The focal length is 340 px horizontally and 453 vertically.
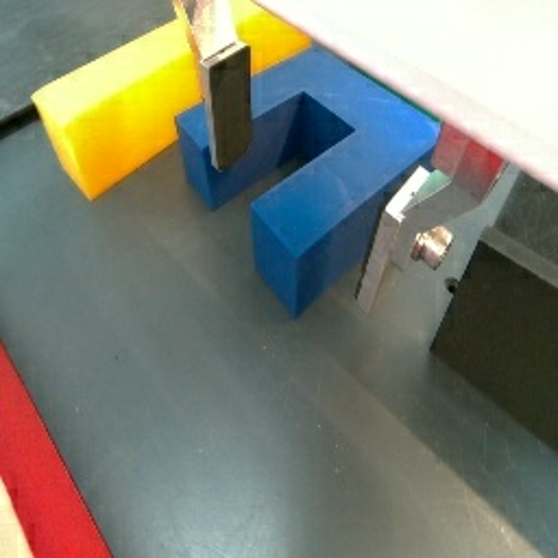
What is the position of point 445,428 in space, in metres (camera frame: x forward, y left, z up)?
(0.125, -0.064, -0.041)

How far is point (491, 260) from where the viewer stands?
10.4 cm

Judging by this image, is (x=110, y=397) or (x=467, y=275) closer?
(x=467, y=275)

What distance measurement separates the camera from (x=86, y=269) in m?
0.169

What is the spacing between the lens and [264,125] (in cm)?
18.2

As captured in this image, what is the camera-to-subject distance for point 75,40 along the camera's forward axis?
25.0cm

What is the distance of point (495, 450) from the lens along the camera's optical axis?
120 millimetres

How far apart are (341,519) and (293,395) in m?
0.036

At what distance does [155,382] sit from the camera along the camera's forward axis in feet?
0.451

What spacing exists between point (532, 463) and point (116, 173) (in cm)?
22.1

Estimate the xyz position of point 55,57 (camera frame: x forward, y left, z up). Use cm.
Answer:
(24.3, 15.6, 12.1)

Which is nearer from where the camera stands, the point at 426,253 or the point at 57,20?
the point at 426,253

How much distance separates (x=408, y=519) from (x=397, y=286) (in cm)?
7.5

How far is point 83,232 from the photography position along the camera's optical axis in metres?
0.182

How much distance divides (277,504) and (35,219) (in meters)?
0.174

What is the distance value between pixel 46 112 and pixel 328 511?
194 millimetres

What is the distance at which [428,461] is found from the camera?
11.9 centimetres

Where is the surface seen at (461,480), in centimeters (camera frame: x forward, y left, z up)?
(11.6, -6.4, -5.1)

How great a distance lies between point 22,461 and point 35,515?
0.057 feet

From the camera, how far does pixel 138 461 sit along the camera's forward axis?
0.401ft

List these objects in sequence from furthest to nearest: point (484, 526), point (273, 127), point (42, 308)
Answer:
1. point (273, 127)
2. point (42, 308)
3. point (484, 526)

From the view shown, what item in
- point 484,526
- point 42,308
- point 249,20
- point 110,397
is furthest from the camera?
point 249,20

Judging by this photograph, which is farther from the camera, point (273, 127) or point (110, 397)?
point (273, 127)
